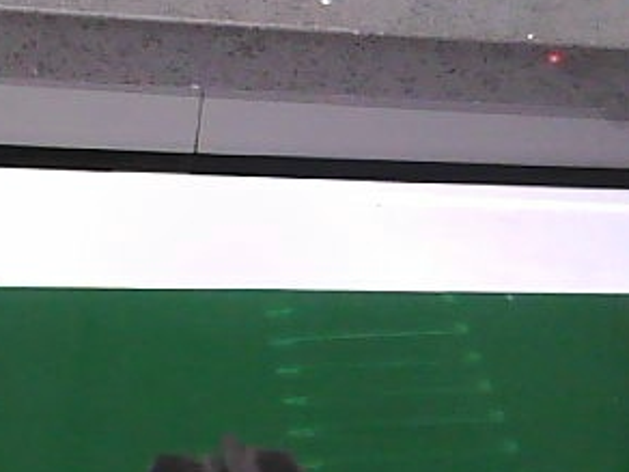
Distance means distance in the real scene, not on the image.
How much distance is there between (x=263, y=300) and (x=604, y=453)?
135 mm

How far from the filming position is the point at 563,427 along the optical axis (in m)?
0.39

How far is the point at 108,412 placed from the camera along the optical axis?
354mm

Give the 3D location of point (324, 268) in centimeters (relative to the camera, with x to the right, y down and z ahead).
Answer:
(0.5, 1.7, 54.9)

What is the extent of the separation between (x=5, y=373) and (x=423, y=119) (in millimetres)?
322

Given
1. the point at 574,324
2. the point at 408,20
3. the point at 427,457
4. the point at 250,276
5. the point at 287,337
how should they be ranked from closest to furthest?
1. the point at 427,457
2. the point at 287,337
3. the point at 574,324
4. the point at 250,276
5. the point at 408,20

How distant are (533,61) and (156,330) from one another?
0.29 m

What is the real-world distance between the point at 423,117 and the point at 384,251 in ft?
0.29

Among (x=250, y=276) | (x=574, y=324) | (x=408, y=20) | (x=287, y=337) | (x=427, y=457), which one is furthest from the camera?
(x=408, y=20)

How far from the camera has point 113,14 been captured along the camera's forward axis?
1.733 feet

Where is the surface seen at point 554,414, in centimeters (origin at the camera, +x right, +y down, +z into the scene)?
(8.6, 6.5, 39.0)

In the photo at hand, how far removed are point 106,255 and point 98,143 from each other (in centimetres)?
8.6

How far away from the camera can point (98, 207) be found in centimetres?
55.8

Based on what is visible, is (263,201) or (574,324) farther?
(263,201)

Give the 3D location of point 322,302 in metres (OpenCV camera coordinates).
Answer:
(0.003, 0.026, 0.419)

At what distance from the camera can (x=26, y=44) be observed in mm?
529

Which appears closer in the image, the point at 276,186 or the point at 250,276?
the point at 250,276

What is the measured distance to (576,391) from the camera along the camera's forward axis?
402 mm

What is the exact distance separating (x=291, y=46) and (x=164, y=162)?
0.10m

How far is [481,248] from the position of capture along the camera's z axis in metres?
0.58

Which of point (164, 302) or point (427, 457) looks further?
point (164, 302)

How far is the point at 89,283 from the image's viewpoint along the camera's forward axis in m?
0.51

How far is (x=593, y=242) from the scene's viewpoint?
0.61 m
